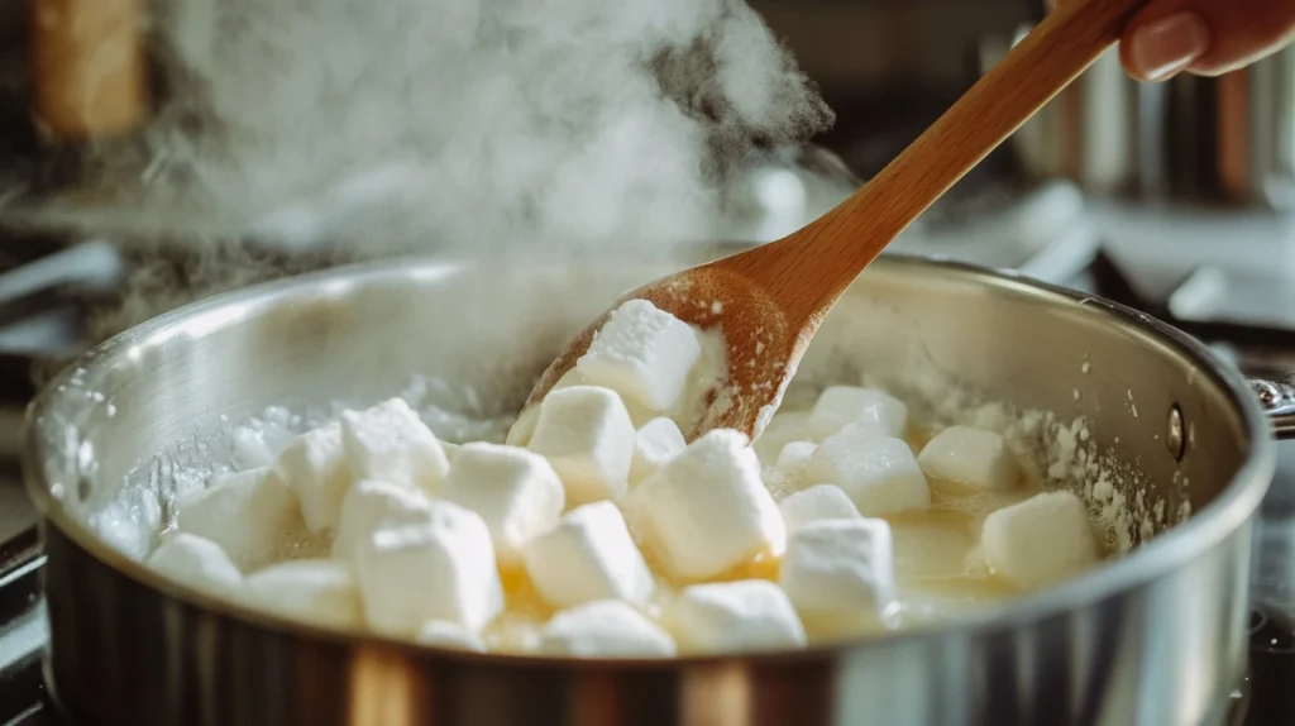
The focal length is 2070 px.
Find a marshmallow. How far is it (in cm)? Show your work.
Pixel: (430, 572)
Opposite edges: (361, 590), (493, 558)
Size in pixels = √((493 - 361)² + (590 - 558)²) = 136 px
True size ≈ 2.7 cm
Distance = focal length · true size / size in pixels = 2070 · 2.7 / 136 = 41.1 cm
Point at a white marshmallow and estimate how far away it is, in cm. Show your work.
Pixel: (710, 509)
Opposite edges: (669, 573), (746, 440)
Size in pixels = √((746 - 669)² + (573 - 440)²) = 154 px
True size ≈ 3.4 cm
Distance = focal length · true size / size in pixels = 2070 · 3.4 / 154 = 45.7 cm
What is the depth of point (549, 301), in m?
0.586
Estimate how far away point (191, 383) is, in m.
0.513
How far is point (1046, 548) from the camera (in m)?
0.480
